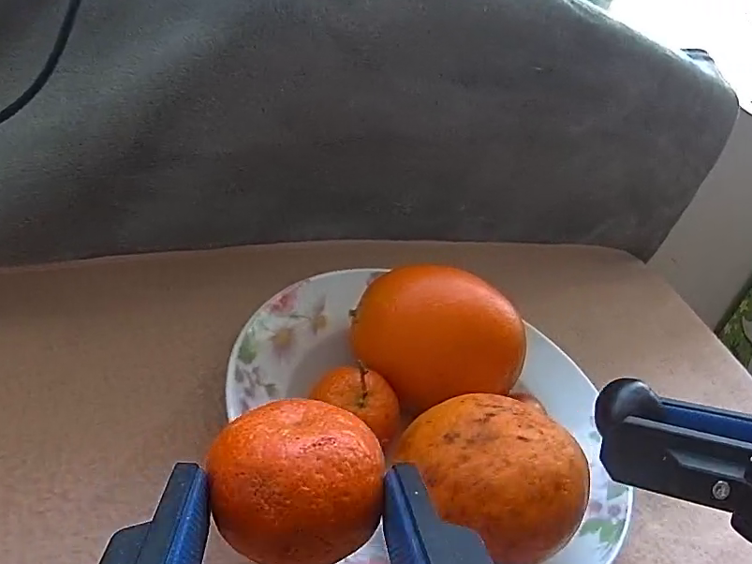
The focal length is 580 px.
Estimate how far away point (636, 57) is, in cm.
29.7
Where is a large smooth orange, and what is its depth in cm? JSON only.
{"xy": [434, 331], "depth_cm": 22.1}
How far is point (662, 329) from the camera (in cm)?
37.7
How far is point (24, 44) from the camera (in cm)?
18.4
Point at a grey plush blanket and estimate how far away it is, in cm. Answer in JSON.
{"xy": [278, 65], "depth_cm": 22.1}
